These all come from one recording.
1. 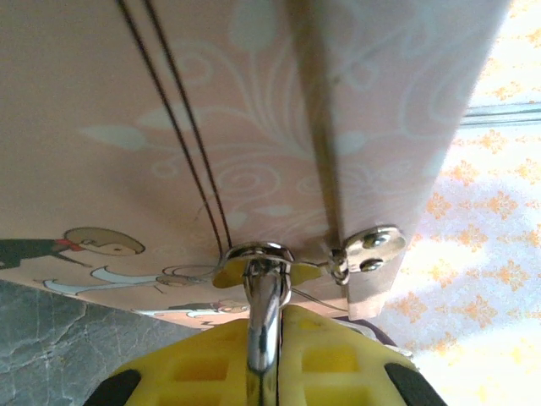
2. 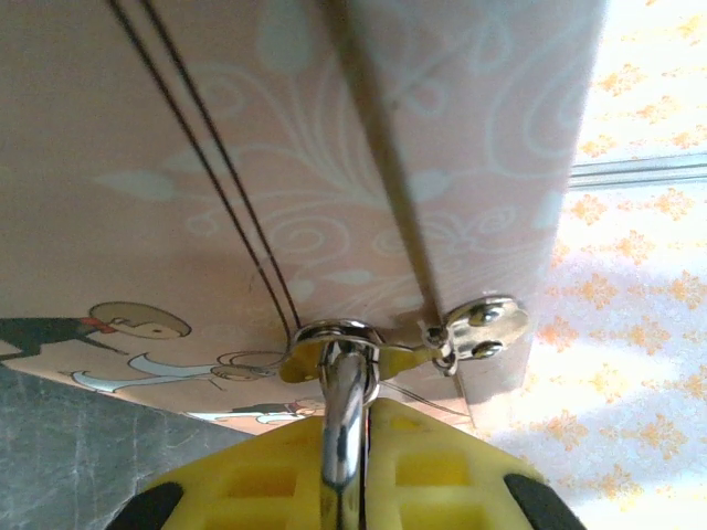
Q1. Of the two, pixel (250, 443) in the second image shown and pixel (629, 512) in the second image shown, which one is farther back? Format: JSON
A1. {"value": "pixel (629, 512) in the second image shown"}

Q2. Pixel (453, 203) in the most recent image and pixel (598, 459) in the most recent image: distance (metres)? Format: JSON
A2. {"value_m": 0.72}

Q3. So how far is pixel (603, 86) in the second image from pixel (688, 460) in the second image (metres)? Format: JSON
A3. {"value_m": 0.52}

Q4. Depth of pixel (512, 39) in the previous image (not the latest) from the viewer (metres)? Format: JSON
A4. {"value_m": 0.55}

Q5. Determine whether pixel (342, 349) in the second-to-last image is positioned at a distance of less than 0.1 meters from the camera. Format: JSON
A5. {"value": true}

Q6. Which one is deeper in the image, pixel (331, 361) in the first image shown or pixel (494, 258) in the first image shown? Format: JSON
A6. {"value": "pixel (494, 258) in the first image shown"}

